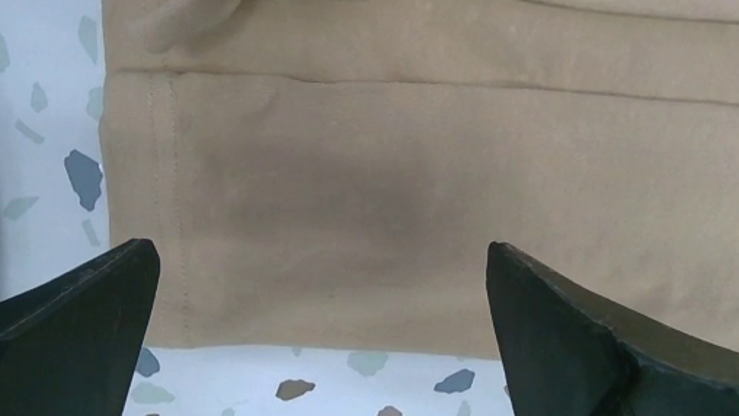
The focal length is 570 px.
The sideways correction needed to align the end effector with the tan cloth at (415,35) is 3 cm right.
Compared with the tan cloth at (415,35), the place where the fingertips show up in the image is lower.
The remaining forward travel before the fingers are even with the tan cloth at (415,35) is 7 cm.
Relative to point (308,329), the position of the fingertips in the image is higher.
